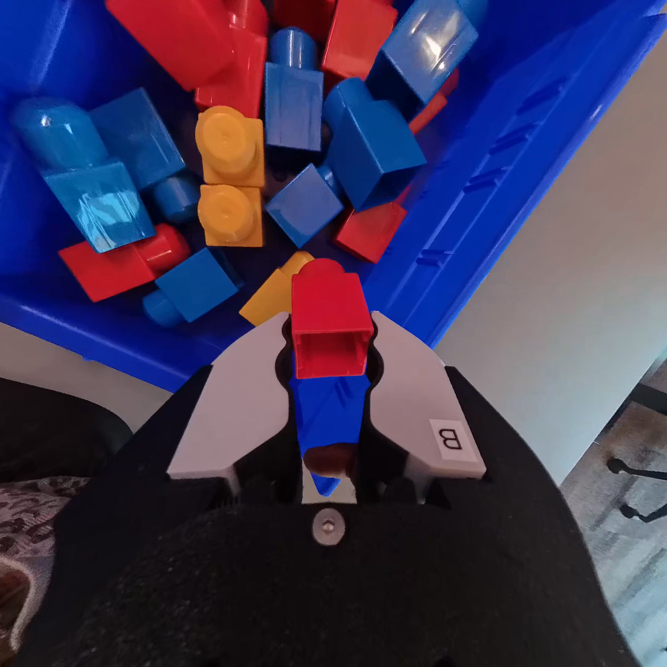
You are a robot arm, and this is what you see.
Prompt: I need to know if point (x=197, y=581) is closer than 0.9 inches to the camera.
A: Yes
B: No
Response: B

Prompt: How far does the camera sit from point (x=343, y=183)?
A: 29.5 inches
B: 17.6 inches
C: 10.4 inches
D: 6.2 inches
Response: D

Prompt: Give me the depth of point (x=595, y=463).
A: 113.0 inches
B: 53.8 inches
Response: B

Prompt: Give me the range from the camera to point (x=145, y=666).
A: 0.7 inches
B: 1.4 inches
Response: B

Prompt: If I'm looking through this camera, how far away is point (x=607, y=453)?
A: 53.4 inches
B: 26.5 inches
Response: A

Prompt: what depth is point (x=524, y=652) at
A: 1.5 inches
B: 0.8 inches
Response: A

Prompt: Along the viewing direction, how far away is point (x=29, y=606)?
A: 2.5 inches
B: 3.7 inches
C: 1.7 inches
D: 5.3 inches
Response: D

